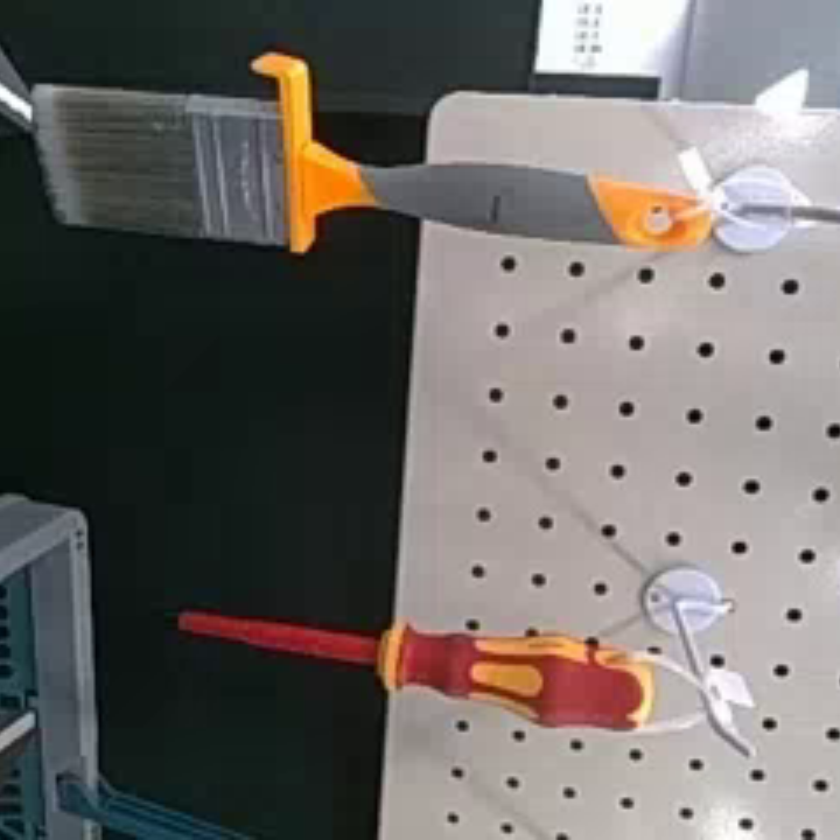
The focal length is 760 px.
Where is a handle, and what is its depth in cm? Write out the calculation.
Pixel: (568, 684)
Edges: (378, 667), (654, 690)
Span in the image = √((654 - 378)² + (690 - 667)²) = 277 px
Actual span ≈ 10.1 cm
Distance from the camera = focal length × actual span / span in the image = 760 × 10.1 / 277 = 27.7 cm
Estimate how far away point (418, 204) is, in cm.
25.8
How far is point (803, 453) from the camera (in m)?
0.326
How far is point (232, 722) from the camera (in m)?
0.437
